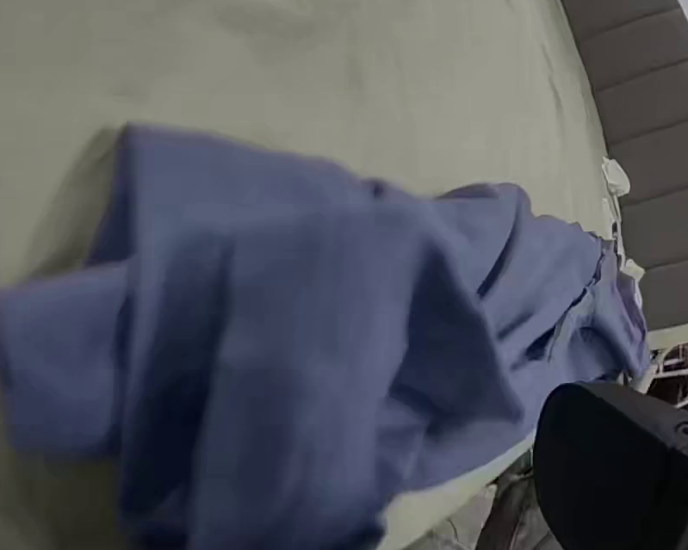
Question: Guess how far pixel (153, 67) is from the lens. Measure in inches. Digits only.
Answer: 4.1

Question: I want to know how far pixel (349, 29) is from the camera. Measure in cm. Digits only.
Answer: 17.8

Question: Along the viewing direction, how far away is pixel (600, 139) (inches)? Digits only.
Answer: 42.1

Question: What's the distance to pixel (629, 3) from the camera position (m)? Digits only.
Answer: 1.086

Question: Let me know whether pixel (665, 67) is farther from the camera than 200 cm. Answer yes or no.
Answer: No.

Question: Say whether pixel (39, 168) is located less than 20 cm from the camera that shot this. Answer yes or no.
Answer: Yes.

